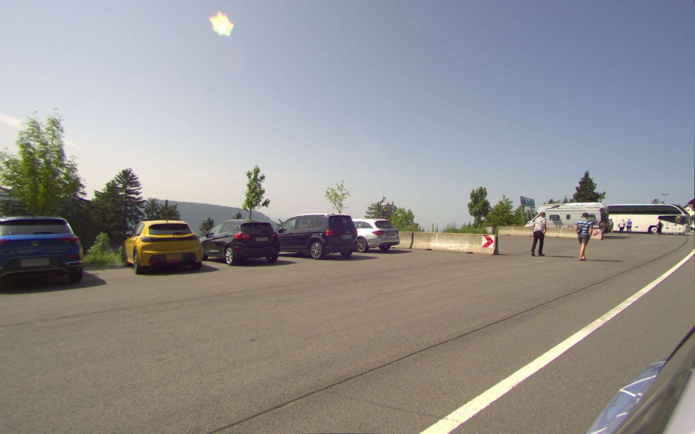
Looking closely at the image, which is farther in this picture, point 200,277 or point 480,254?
point 480,254

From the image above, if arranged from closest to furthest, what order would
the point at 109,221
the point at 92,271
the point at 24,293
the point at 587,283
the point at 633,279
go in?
the point at 24,293 → the point at 587,283 → the point at 633,279 → the point at 92,271 → the point at 109,221

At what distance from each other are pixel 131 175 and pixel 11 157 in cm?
7486

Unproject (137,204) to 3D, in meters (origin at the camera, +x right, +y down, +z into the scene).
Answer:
(-44.48, -1.68, 77.70)

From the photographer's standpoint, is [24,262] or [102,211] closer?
[24,262]

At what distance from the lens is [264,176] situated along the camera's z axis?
18.6 m

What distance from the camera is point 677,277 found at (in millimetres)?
9154

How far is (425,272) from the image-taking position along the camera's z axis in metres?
9.45

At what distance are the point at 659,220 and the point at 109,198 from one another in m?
92.6

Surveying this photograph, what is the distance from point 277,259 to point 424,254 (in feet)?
19.5

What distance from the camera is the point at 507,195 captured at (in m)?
48.8

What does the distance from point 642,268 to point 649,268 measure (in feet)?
1.20

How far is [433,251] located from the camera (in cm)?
1573

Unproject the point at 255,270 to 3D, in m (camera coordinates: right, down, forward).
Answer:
(-2.49, 1.58, 10.23)

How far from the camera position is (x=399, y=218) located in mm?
37269

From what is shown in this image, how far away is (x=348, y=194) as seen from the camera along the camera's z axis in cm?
2368

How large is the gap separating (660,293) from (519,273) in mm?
2952

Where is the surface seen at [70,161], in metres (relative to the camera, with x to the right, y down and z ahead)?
(-9.18, -1.66, 12.11)

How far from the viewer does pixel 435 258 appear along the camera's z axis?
42.4 ft

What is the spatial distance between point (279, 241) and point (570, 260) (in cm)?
1023

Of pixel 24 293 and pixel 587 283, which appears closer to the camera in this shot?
pixel 24 293

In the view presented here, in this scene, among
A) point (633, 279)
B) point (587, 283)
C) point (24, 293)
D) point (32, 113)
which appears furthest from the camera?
point (32, 113)

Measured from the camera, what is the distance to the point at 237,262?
12.3m
